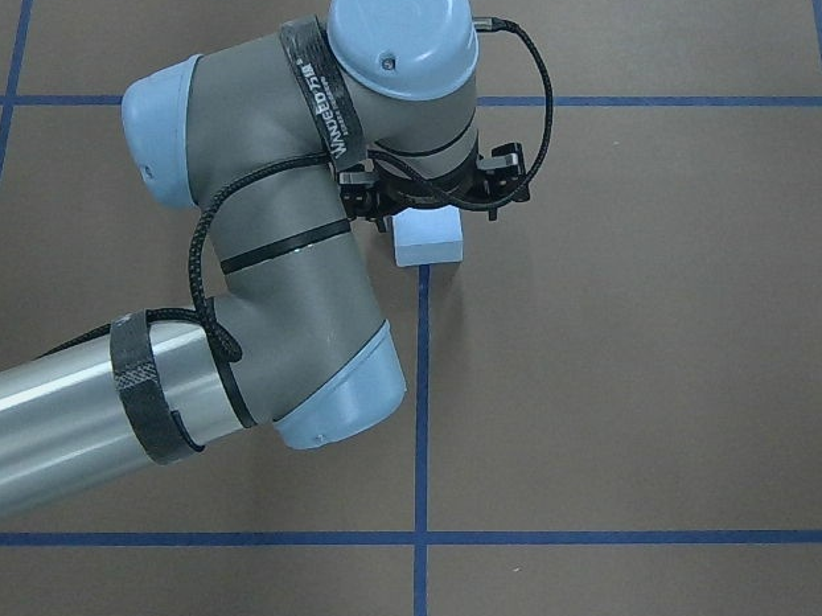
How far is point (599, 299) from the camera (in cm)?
82.8
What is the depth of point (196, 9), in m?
0.935
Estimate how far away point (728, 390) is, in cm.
80.1
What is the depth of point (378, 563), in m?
0.754
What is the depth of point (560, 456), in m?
0.784
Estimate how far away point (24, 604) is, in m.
0.735
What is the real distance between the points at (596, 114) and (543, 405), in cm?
28.7
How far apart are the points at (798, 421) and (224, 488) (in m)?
0.491
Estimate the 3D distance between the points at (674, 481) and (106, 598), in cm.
47.2
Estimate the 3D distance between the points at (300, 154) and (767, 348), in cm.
50.9
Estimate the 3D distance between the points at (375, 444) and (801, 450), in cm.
36.2
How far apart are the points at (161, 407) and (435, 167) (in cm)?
22.2
